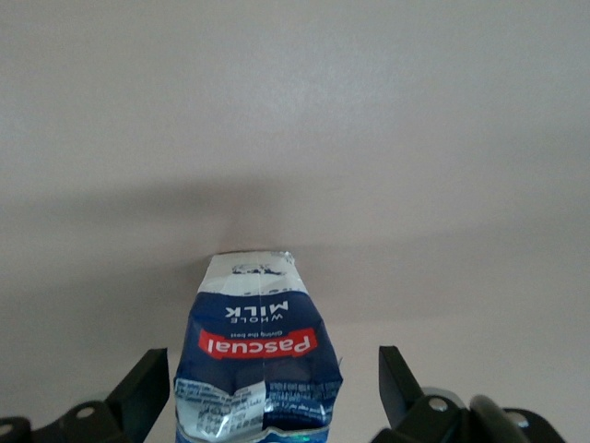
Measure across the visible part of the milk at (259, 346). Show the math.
Real size ≈ 6.6 cm
Edge pixels: (183, 346), (332, 346)
Apparent size = 332 − 183 = 149 px
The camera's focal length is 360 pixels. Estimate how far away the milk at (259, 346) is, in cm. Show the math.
Distance = focal length × real size ÷ apparent size = 360 × 6.6 ÷ 149 = 15.9 cm
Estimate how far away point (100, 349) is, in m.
0.330
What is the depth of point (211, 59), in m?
0.285
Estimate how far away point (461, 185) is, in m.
0.334
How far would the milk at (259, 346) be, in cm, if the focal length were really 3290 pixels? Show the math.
Distance = focal length × real size ÷ apparent size = 3290 × 6.6 ÷ 149 = 145.7 cm
